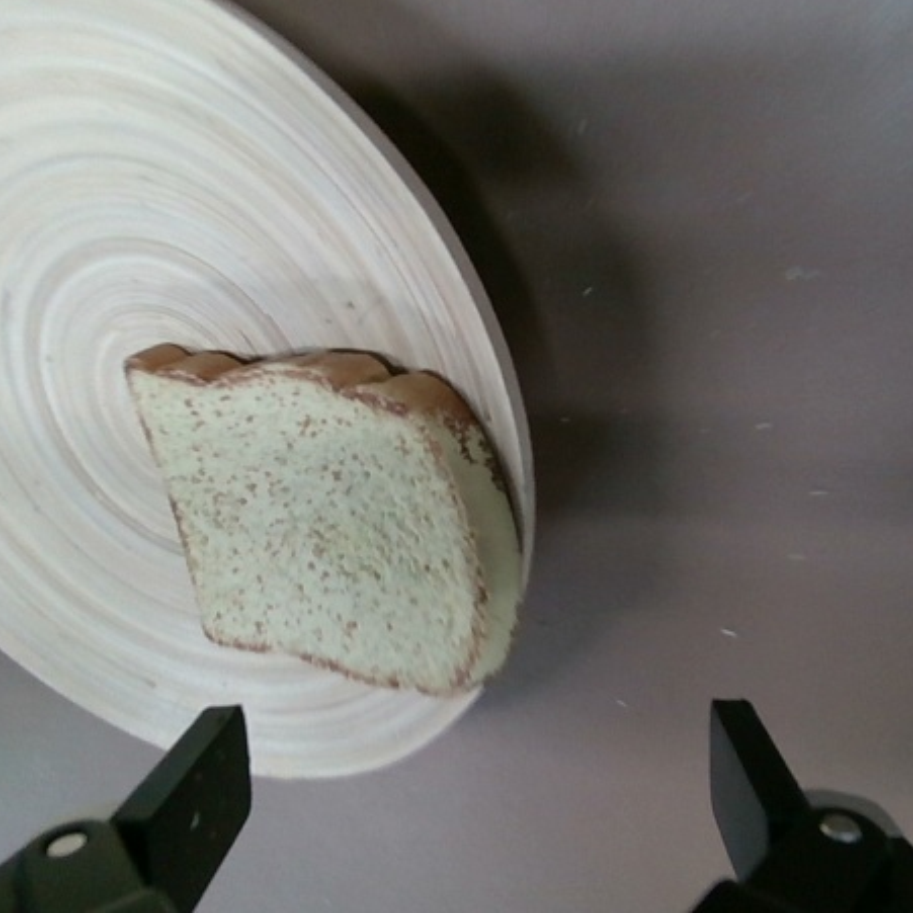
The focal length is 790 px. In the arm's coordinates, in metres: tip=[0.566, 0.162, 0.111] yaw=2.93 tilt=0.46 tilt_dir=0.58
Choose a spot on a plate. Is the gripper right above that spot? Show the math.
Plate: pixel (118, 173)
Where the gripper would land: (608, 469)
Error right in the image ≈ -0.155 m
Error up in the image ≈ 0.094 m
Image right, in the arm's axes = (cos(yaw), sin(yaw)) = (cos(2.93), sin(2.93)) = (-0.978, 0.210)
Image up, in the arm's axes = (-sin(yaw), cos(yaw)) = (-0.210, -0.978)
Move = error right × image right + error up × image up = -0.155 × (-0.978, 0.210) + 0.094 × (-0.210, -0.978) = (0.132, -0.124) m
Target = tip + move = (0.566, 0.162) + (0.132, -0.124) = (0.698, 0.038) m
Length of the move = √(0.132² + (-0.124)²) = 0.181 m
Lined up (within 0.02 m)? 0.181 ≥ 0.02, so no
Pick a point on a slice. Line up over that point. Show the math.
Slice: pixel (335, 486)
Where the gripper would land: (608, 469)
Error right in the image ≈ -0.076 m
Error up in the image ≈ 0.004 m
Image right, in the arm's axes = (cos(yaw), sin(yaw)) = (cos(2.93), sin(2.93)) = (-0.978, 0.210)
Image up, in the arm's axes = (-sin(yaw), cos(yaw)) = (-0.210, -0.978)
Move = error right × image right + error up × image up = -0.076 × (-0.978, 0.210) + 0.004 × (-0.210, -0.978) = (0.073, -0.020) m
Target = tip + move = (0.566, 0.162) + (0.073, -0.020) = (0.639, 0.142) m
Length of the move = √(0.073² + (-0.020)²) = 0.076 m
Already lined up (within 0.02 m)? 0.076 ≥ 0.02, so no
